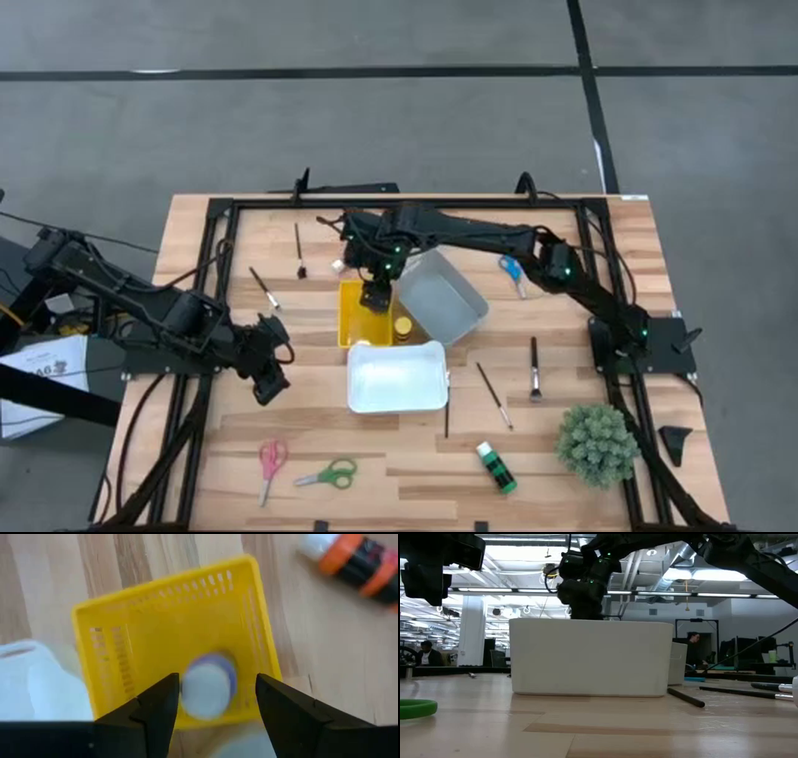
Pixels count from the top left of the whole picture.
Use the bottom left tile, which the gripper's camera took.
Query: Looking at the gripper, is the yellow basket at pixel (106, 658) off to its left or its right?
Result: Looks like left.
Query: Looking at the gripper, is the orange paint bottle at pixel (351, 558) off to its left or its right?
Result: Looks like right.
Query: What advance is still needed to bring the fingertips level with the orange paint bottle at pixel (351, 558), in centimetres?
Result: Approx. 6.8 cm.
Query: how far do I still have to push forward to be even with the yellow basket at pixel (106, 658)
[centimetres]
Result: About 7.7 cm.
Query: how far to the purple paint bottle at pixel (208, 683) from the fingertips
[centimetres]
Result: I'd put it at 0.9 cm.
